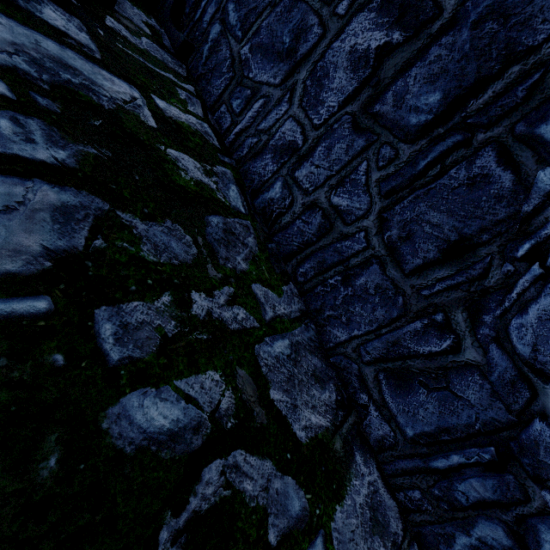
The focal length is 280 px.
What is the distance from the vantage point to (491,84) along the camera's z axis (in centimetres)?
168

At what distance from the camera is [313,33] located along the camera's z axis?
2.36m

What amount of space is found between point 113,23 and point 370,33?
7.58ft

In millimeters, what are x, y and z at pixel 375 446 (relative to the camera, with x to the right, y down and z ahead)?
(780, 1325, 2125)

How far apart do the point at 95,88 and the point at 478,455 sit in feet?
11.6

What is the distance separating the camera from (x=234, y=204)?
2.47m

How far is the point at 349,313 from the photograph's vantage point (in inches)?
87.7

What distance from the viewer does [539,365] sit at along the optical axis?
1480 mm

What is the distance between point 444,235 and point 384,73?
1.29m

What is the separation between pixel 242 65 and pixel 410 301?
282 cm

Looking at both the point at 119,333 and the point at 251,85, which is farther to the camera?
the point at 251,85

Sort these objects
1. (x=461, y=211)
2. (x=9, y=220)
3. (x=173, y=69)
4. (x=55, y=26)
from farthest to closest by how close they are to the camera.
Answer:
(x=173, y=69) → (x=55, y=26) → (x=461, y=211) → (x=9, y=220)

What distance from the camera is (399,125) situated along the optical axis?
1.98m

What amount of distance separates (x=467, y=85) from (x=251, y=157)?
1799 millimetres

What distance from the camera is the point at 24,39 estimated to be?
65.1 inches

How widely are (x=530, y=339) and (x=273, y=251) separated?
1856 mm

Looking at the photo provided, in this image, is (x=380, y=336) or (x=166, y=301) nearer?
(x=166, y=301)

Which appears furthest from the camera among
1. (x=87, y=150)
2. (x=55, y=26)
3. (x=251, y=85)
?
(x=251, y=85)

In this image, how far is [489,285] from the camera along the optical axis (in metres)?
1.70

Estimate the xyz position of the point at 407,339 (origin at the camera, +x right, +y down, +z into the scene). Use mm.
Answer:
(956, 461, 1979)

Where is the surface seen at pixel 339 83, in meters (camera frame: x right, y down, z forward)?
(0.52, -1.56, 2.24)

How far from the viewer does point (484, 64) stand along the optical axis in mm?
1697

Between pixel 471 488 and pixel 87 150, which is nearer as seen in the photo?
pixel 87 150
